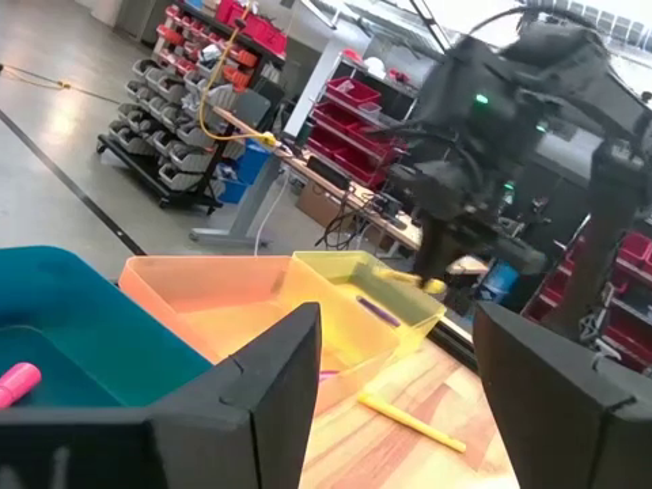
depth check: the spot at (207, 332) vs the spot at (283, 216), which is farther
the spot at (283, 216)
Compare the depth of the spot at (621, 34) and the spot at (107, 83); which is closer to the camera?
the spot at (621, 34)
Check the photo: how much farther is the spot at (379, 60) than the spot at (18, 159)?
2.71 m
